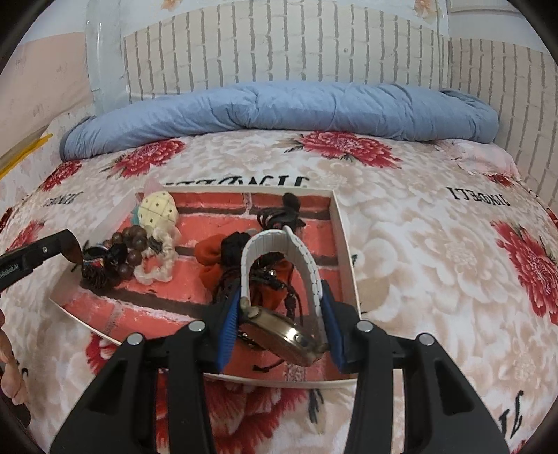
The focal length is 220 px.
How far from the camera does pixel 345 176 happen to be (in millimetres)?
372

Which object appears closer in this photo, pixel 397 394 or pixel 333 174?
pixel 397 394

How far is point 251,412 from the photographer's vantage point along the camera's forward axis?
11.9cm

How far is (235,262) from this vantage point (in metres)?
0.187

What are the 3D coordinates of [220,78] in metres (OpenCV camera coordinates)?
(-0.298, -0.753, 0.854)

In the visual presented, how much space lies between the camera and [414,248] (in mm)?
236

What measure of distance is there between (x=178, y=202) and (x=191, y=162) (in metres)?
0.179

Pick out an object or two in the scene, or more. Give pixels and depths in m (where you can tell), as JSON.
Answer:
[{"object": "rolled blue quilt", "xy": [279, 108], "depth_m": 0.587}, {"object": "floral blanket", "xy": [435, 244], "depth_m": 0.241}, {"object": "white brick-patterned wall", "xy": [279, 48], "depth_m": 0.758}, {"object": "pink pillow", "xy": [488, 157]}]

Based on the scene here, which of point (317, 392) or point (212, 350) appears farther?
point (317, 392)

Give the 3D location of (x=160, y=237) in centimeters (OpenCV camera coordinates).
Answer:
(-13.3, 0.9, 21.3)

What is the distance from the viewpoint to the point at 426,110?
521 mm

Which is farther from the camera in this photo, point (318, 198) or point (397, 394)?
point (318, 198)

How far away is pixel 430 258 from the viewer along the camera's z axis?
0.730 ft

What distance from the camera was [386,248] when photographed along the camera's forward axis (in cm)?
23.7

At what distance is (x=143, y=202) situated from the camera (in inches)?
9.66

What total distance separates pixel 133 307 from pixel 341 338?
0.692 ft

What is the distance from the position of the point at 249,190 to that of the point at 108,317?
0.249m

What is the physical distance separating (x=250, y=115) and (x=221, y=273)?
0.570 m
